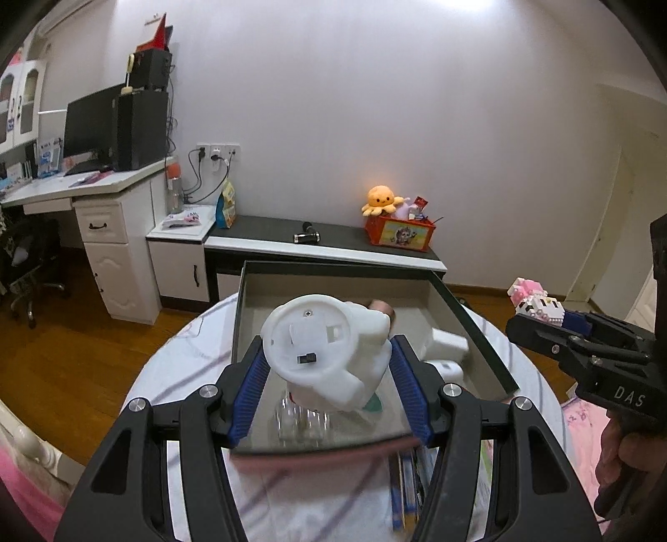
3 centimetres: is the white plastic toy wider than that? yes
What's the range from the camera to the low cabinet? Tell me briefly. The low cabinet sits about 119.5 centimetres away.
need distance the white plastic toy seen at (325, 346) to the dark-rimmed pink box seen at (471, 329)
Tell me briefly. Best guess: 27.0 centimetres.
